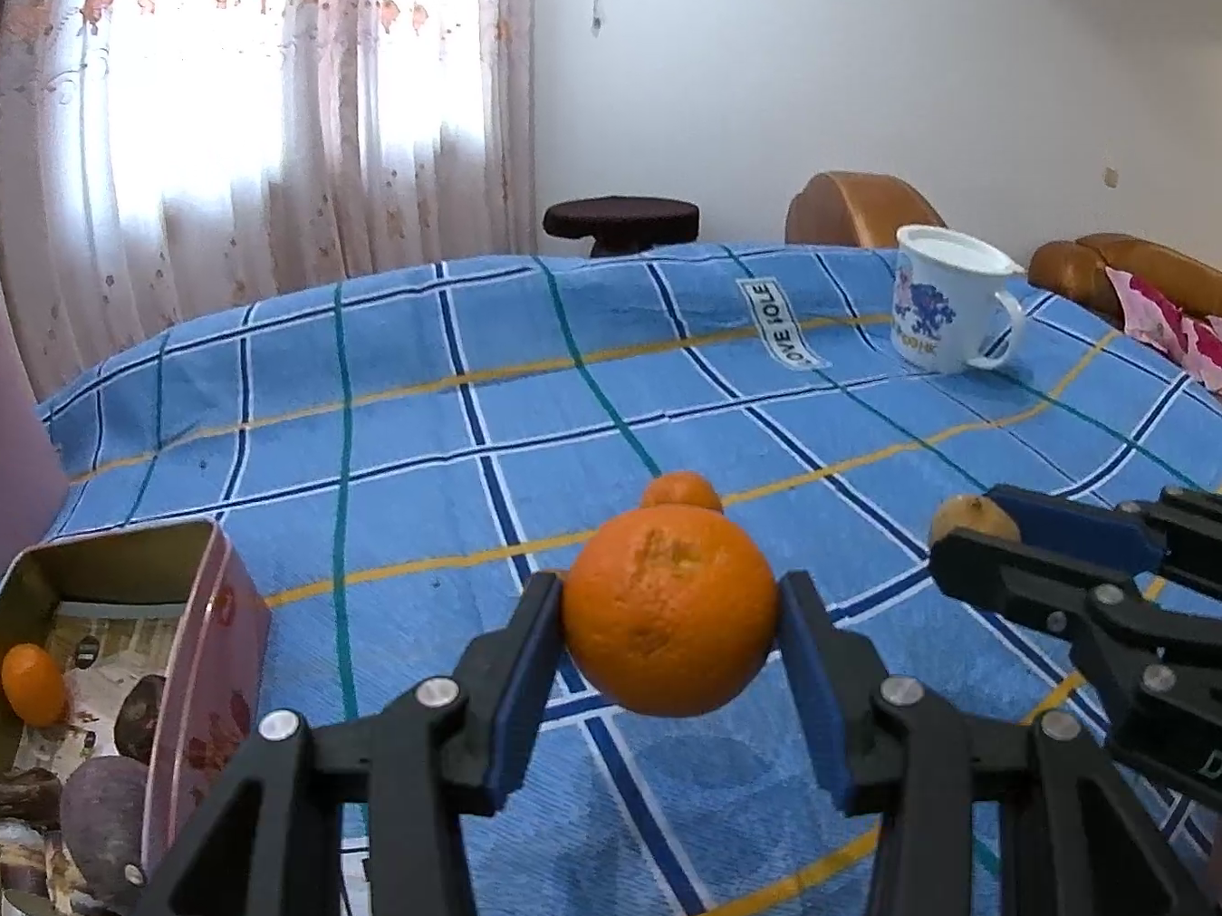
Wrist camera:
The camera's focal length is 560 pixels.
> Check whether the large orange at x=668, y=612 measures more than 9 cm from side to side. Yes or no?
No.
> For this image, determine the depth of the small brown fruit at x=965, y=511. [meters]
0.132 m or so.
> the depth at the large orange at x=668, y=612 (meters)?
Roughly 0.099 m from the viewpoint.
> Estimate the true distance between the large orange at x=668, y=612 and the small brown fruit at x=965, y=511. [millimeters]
Somewhere around 86 mm.
